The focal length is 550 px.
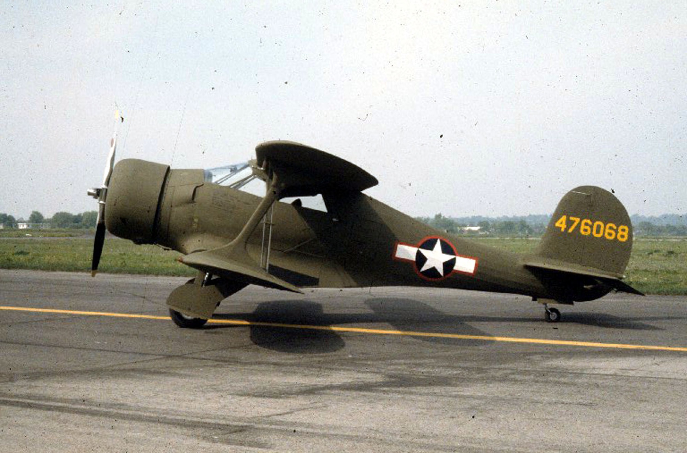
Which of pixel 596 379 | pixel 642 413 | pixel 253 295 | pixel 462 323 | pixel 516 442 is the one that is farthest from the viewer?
pixel 253 295

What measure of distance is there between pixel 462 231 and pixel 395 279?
1180 inches

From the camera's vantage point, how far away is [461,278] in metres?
9.88

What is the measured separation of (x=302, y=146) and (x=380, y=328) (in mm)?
3877

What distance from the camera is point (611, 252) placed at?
401 inches

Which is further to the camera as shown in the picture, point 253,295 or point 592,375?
point 253,295

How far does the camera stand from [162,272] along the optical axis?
19.0 metres

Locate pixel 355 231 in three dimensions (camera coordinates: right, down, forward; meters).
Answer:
(0.21, 0.08, 9.62)

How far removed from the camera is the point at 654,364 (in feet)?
24.7

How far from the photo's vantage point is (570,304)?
10.3 m

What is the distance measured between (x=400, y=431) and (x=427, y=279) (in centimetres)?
517

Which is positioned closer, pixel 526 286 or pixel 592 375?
pixel 592 375

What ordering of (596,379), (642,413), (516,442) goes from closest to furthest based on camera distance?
1. (516,442)
2. (642,413)
3. (596,379)

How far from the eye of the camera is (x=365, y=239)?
9.66 meters

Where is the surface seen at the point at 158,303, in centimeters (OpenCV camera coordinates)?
(-403, 169, 1198)

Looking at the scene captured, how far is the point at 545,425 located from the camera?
5.06 meters

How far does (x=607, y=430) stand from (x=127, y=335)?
6987 mm

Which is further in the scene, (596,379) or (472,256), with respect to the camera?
(472,256)

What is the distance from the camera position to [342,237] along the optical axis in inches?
376

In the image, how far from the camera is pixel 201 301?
8.84 meters

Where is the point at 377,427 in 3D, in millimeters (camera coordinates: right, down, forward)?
(301, 1795, 4895)

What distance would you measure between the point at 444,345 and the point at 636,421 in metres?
3.66

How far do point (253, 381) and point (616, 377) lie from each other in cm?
450
